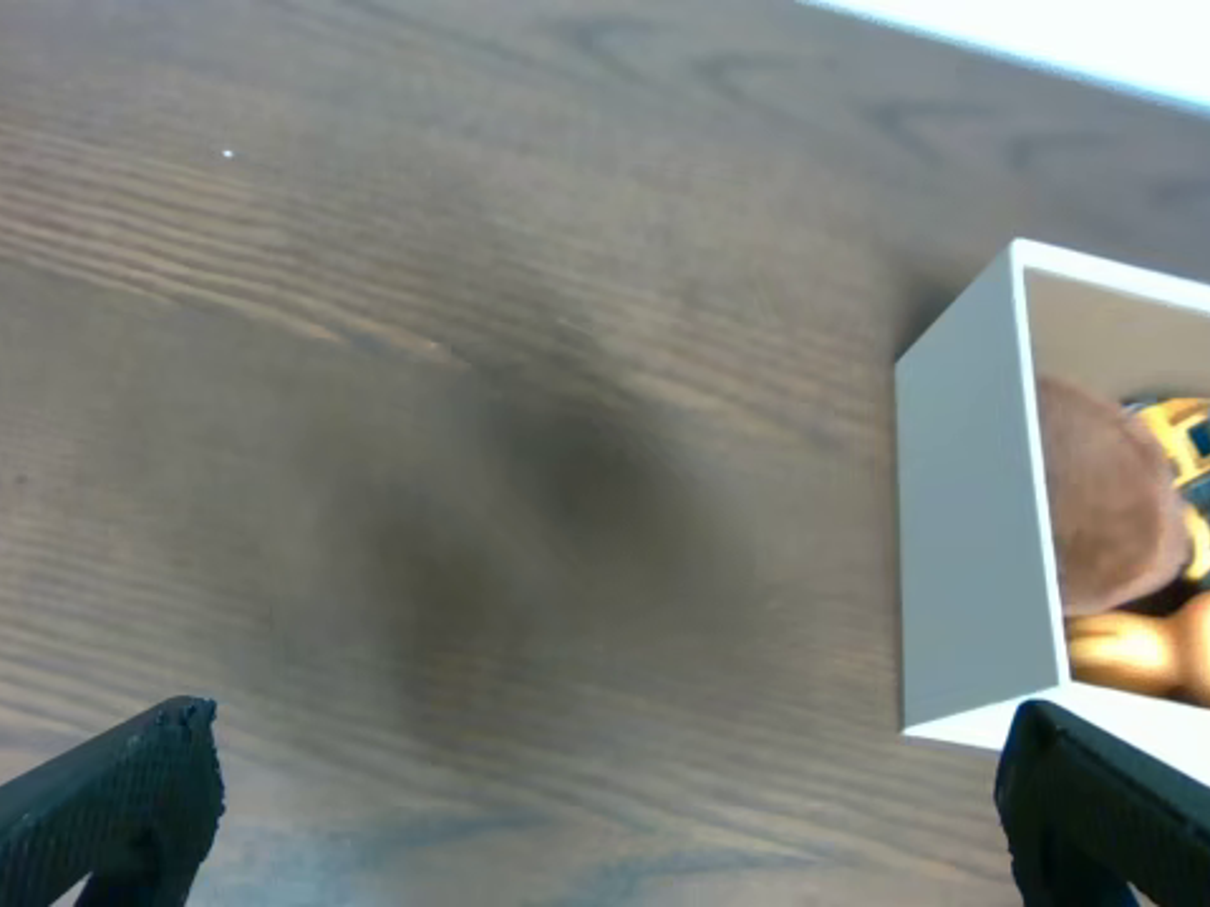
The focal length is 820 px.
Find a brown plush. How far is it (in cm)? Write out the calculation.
Location: (1123, 542)
Opposite edges: (1099, 396), (1130, 600)
Size in pixels = sqrt((1130 - 1099)^2 + (600 - 396)^2) = 206 px
Real size: about 8.0 cm
Distance from the camera = focal length * real size / size in pixels = 820 * 8.0 / 206 = 31.8 cm
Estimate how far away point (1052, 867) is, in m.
0.084
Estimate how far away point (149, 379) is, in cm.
34.7
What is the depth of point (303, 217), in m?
0.397
